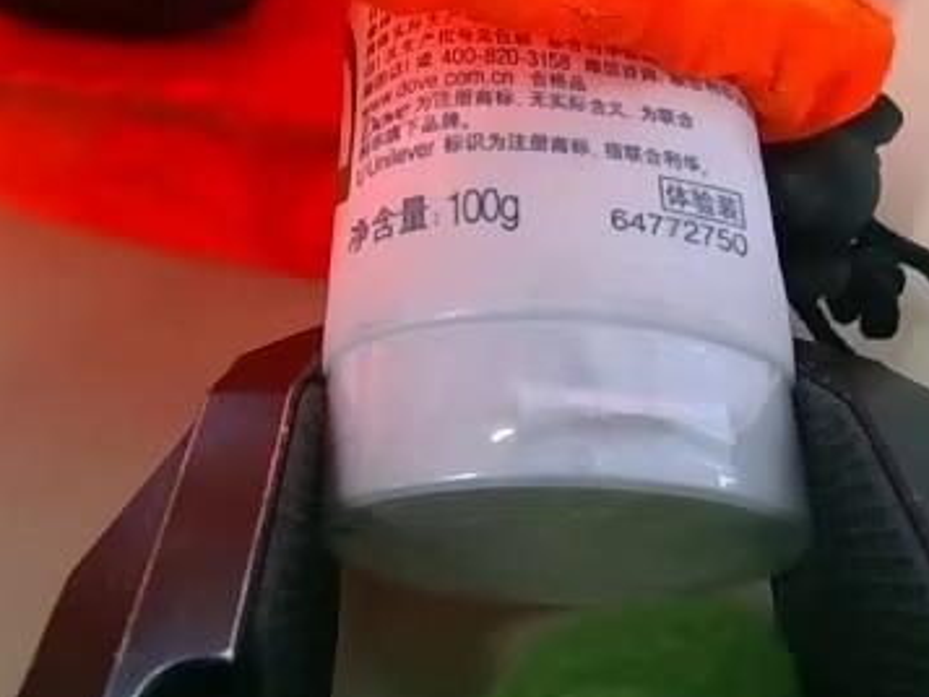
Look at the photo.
breadth of the white tube (cm)	3.5
the white tube depth from viewpoint (cm)	7.1
